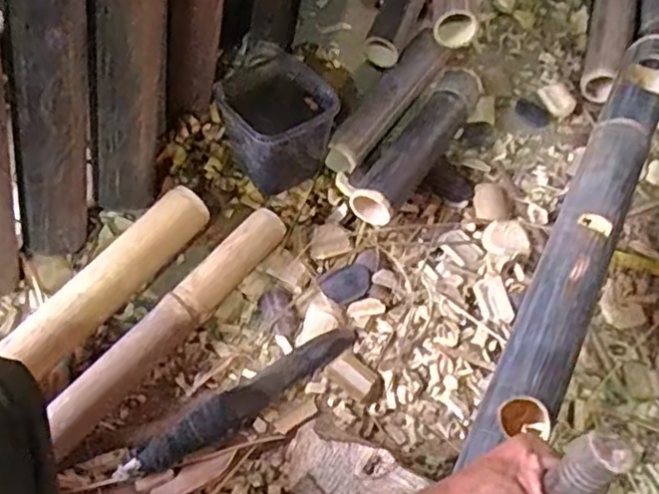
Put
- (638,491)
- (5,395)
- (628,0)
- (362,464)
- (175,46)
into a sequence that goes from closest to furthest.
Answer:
(5,395) → (362,464) → (638,491) → (175,46) → (628,0)

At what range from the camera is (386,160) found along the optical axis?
74.8 cm

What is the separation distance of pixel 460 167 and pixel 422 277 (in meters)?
0.170

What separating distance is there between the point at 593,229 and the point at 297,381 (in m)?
0.348

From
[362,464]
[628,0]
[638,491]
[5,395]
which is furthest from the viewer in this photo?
[628,0]

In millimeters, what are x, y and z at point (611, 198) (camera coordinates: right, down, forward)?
(298, -51, 690)

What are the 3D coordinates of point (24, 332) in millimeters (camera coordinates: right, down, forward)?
(-300, 84, 605)

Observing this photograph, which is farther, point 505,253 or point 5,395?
point 505,253

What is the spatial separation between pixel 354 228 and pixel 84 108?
13.26 inches

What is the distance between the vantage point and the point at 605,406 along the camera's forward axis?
700 mm

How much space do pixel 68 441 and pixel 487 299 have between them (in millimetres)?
473

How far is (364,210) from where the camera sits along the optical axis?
0.751m

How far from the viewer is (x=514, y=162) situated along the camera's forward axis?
2.787 feet

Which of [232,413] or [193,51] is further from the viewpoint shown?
[193,51]

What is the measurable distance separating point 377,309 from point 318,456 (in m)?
0.193

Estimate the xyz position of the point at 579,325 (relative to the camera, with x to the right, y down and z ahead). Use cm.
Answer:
(24.1, 7.6, 62.6)

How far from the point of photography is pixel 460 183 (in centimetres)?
82.0

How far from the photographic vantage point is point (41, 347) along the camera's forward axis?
23.63 inches

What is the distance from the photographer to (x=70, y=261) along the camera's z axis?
708 mm

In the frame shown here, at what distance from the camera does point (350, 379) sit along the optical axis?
0.685 meters

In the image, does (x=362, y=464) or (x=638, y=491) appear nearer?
(x=362, y=464)

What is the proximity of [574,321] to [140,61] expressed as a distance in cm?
49.7

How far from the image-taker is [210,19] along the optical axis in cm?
74.6
